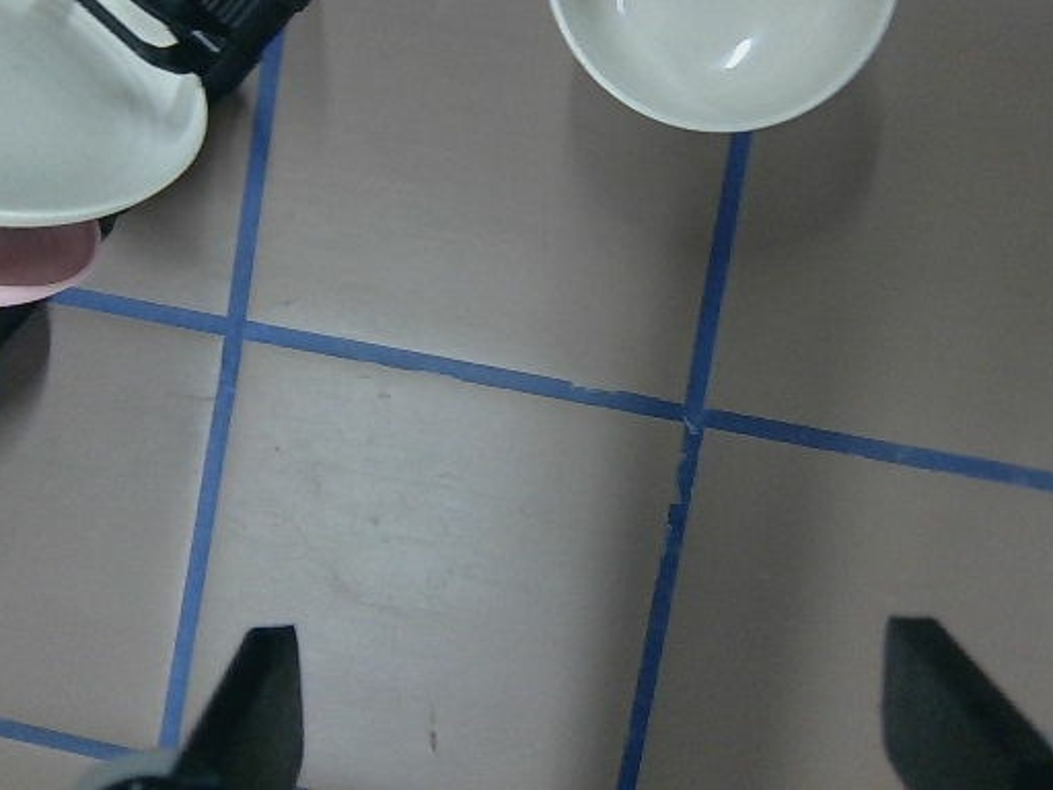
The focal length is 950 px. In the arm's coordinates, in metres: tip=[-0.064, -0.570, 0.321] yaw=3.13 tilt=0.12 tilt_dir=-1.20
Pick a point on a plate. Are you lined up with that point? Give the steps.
Plate: pixel (1, 112)
Going straight down, the gripper lands at: (570, 409)
Gap right in the picture ≈ -0.243 m
Gap up in the picture ≈ 0.141 m
Picture right, in the arm's axes = (cos(yaw), sin(yaw)) = (cos(3.13), sin(3.13)) = (-1.000, 0.012)
Picture up, in the arm's axes = (-sin(yaw), cos(yaw)) = (-0.012, -1.000)
Move = gap right × picture right + gap up × picture up = -0.243 × (-1.000, 0.012) + 0.141 × (-0.012, -1.000) = (0.241, -0.144) m
New position = tip + move = (-0.064, -0.570) + (0.241, -0.144) = (0.177, -0.714) m
Length of the move = √(0.241² + (-0.144)²) = 0.281 m
Lined up (within 0.02 m)? 0.281 ≥ 0.02, so no
